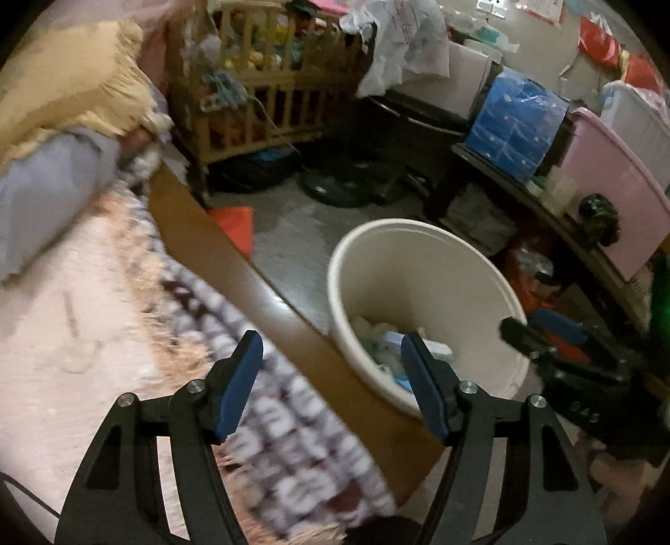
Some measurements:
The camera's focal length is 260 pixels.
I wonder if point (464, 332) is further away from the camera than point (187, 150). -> no
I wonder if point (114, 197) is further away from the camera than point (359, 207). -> no
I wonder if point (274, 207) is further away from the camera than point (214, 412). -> yes
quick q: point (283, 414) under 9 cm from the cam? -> no
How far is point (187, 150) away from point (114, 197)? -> about 79.1 cm
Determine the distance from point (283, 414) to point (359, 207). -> about 107.5 cm
